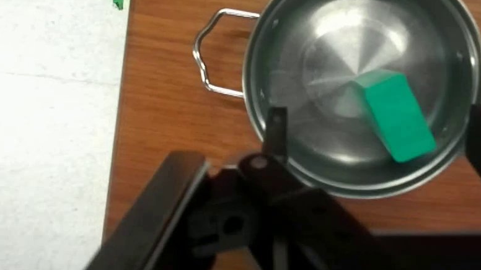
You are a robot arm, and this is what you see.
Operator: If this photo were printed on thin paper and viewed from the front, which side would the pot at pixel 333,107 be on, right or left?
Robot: Right.
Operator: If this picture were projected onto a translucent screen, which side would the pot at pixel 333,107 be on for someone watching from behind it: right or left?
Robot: Left.
